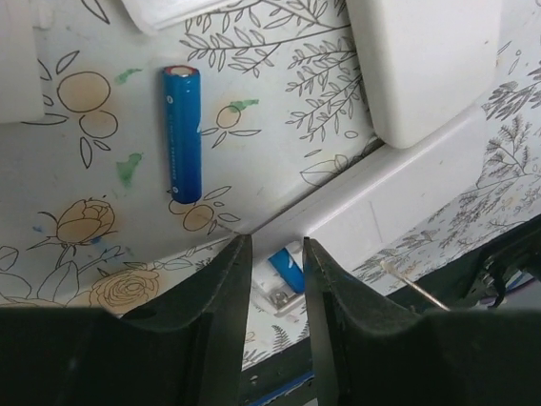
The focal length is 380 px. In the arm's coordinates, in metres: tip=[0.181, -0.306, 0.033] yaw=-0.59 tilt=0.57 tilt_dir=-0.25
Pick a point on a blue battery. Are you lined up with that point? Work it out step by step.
Blue battery: pixel (180, 78)
Where the gripper would land: (260, 225)
Error right in the image ≈ -0.024 m
Error up in the image ≈ 0.070 m
Image right, in the arm's axes = (cos(yaw), sin(yaw)) = (cos(-0.59), sin(-0.59)) = (0.831, -0.556)
Image up, in the arm's axes = (-sin(yaw), cos(yaw)) = (0.556, 0.831)
Move = error right * image right + error up * image up = -0.024 * (0.831, -0.556) + 0.070 * (0.556, 0.831) = (0.019, 0.072) m
New position = tip + move = (0.181, -0.306) + (0.019, 0.072) = (0.200, -0.234) m
Distance to move = sqrt(0.019^2 + 0.072^2) = 0.074 m
Lined up (within 0.02 m)? 0.074 >= 0.02, so no
